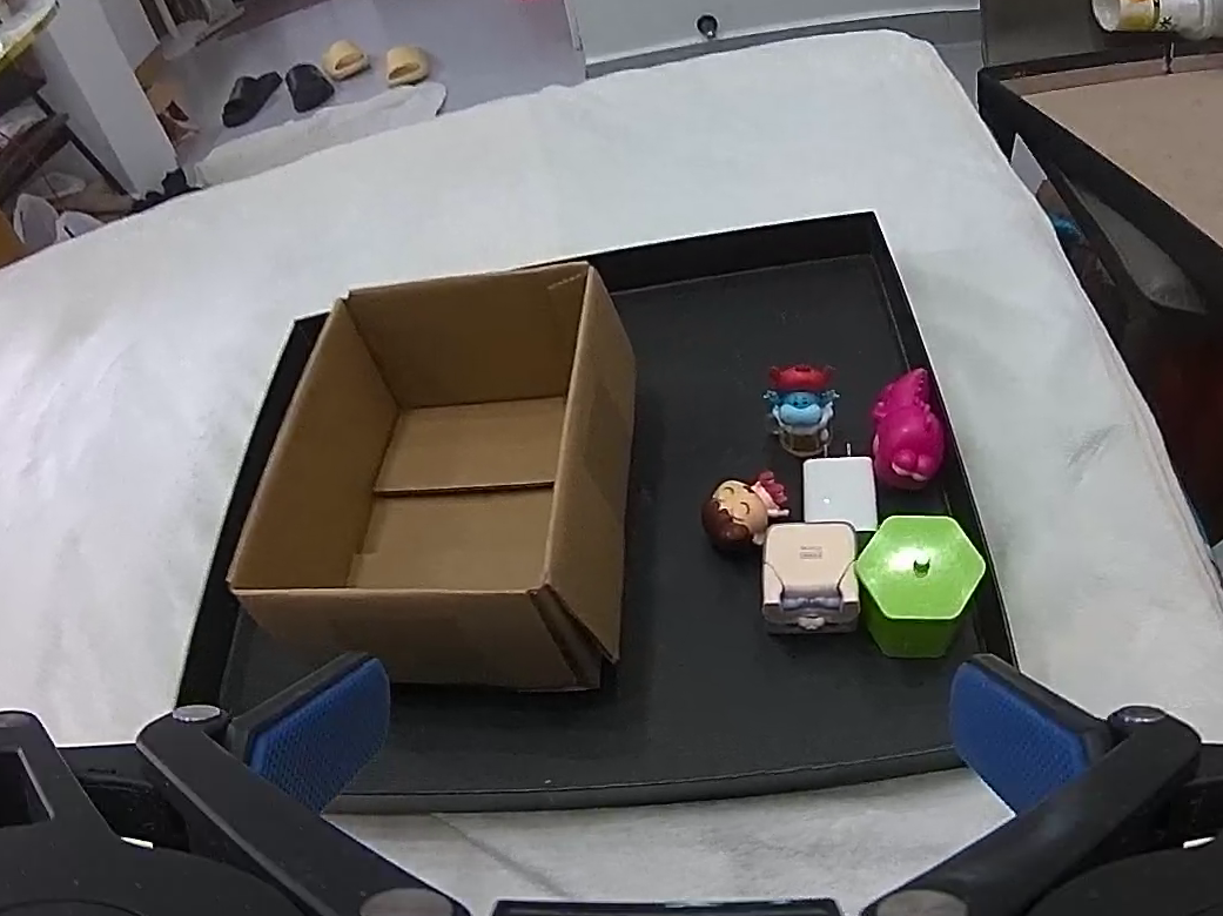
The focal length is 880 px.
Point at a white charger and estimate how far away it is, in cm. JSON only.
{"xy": [840, 492], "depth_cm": 42.2}
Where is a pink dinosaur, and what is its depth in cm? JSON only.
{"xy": [908, 428], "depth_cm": 41.7}
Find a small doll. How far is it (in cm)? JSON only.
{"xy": [744, 510], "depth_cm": 41.3}
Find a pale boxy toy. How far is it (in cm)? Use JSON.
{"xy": [808, 580], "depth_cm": 37.0}
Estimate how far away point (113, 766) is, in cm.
7.6
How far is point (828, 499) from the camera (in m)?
0.42
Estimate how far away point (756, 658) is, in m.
0.40
